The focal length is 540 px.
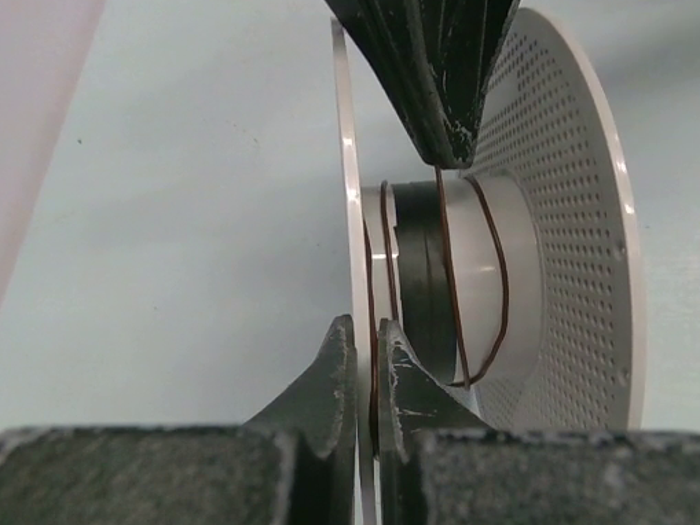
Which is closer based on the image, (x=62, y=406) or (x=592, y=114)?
(x=592, y=114)

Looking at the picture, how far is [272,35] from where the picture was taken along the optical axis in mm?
506

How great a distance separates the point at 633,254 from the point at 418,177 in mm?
241

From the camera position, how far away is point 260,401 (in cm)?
37.2

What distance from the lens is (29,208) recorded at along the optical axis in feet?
2.019

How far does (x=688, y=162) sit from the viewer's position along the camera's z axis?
28.5 centimetres

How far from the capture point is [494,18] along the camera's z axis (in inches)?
6.38

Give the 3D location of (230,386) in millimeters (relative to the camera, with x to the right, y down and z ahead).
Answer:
(-86, 88, 389)

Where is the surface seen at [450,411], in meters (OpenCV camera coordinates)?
(0.016, 0.023, 0.084)

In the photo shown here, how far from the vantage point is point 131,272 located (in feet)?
1.604

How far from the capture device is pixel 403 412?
0.084 m

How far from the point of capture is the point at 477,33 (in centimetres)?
16.2

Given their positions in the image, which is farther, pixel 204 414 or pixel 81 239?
pixel 81 239

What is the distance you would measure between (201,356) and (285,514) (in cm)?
39.3

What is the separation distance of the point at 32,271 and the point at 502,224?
533mm

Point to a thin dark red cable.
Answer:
[449,265]

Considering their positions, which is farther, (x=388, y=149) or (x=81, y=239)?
(x=81, y=239)

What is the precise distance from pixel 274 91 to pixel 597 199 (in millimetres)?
378

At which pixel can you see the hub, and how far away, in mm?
[519, 253], 195 mm
